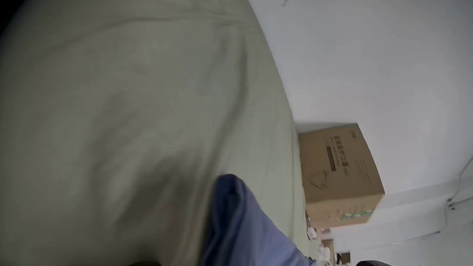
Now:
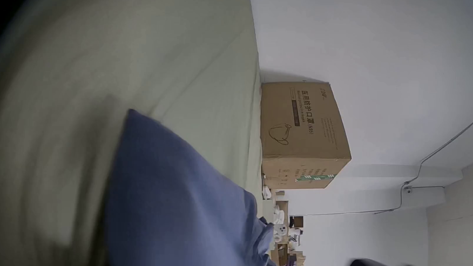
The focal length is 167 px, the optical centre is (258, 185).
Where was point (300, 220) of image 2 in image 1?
[347, 256]
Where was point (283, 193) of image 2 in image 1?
[328, 231]
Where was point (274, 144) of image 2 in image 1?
[315, 190]
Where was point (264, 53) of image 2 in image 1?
[295, 106]
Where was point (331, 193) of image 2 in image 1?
[373, 226]
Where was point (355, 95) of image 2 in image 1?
[382, 128]
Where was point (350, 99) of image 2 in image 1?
[378, 133]
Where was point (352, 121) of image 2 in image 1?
[384, 153]
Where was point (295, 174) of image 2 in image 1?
[336, 213]
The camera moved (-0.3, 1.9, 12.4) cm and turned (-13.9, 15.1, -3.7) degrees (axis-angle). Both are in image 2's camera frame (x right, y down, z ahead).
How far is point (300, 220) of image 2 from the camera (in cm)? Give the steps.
In image 1: (347, 256)
Lens distortion: too large to triangulate
Estimated depth ≈ 302.0 cm
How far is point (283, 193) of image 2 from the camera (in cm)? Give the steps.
In image 1: (328, 231)
Lens distortion: too large to triangulate
Estimated depth ≈ 308.6 cm
